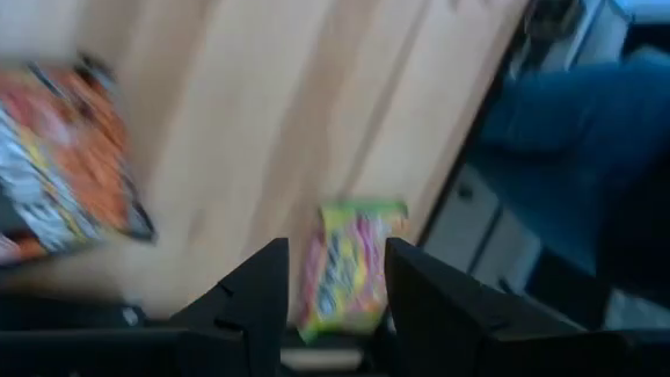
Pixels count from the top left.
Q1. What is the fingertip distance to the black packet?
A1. 20.4 cm

